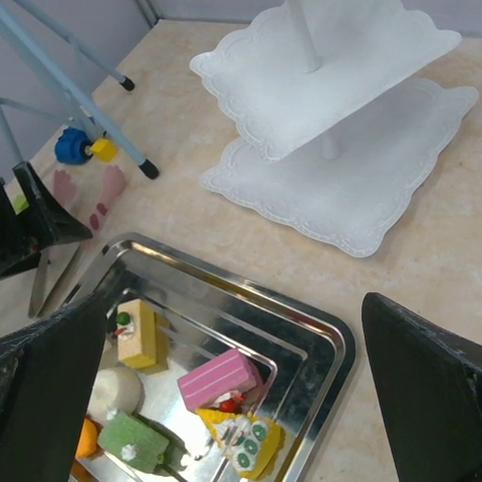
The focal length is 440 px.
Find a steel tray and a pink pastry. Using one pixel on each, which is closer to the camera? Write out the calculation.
Steel tray: pixel (225, 313), depth ≈ 45.9 cm
Pink pastry: pixel (228, 374), depth ≈ 39.4 cm
Comparison: 39.4 < 45.9
Closer: pink pastry
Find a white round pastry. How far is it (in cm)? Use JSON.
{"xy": [115, 392], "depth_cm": 42.3}
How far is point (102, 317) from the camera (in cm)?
14.5
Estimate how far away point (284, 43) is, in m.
0.445
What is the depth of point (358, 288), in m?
0.425
